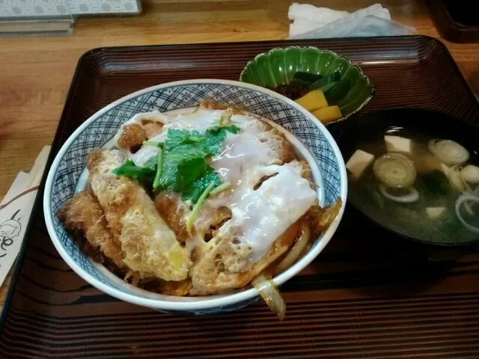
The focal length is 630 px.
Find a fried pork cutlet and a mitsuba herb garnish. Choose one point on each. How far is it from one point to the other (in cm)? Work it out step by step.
Fried pork cutlet: at (135, 221), depth ≈ 30.6 cm
Mitsuba herb garnish: at (182, 163), depth ≈ 31.6 cm
Gap in the image plane ≈ 3.6 cm
Depth gap = 31.6 - 30.6 = 1.0 cm
Straight-line distance = √(gap in the image plane² + depth gap²) = √(3.6² + 1.0²) = 3.7 cm
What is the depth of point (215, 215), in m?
0.309
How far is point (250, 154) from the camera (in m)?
0.333
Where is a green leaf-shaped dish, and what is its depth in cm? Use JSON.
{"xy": [310, 63], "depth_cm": 48.5}
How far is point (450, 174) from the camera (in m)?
0.400
